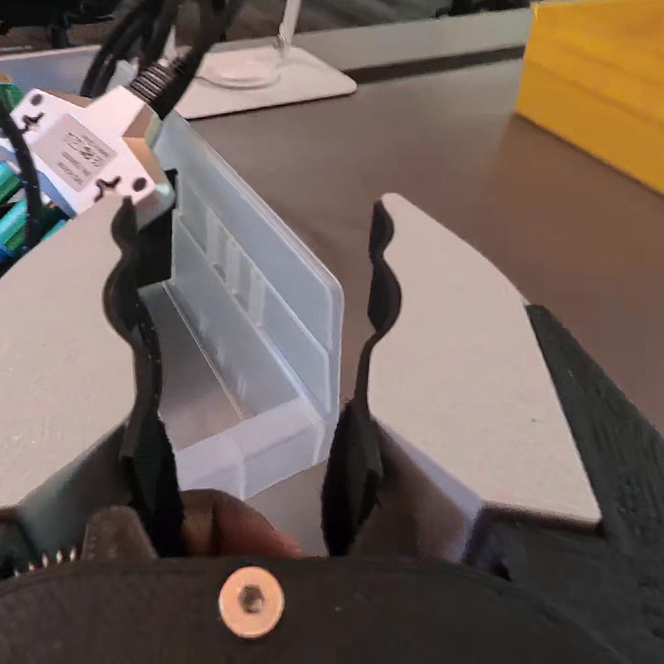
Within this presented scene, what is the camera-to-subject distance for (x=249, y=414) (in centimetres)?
26.1

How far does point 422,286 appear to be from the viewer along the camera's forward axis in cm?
9.7

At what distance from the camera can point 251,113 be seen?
0.487 m

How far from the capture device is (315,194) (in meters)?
0.402

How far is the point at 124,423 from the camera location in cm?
7.0

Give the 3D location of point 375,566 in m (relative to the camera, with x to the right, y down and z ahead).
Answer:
(0.003, 0.022, 0.058)

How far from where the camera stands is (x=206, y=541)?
20.9cm

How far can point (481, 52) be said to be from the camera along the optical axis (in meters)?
0.677

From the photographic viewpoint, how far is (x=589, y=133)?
1.597 ft

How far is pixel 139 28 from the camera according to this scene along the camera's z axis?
256 mm
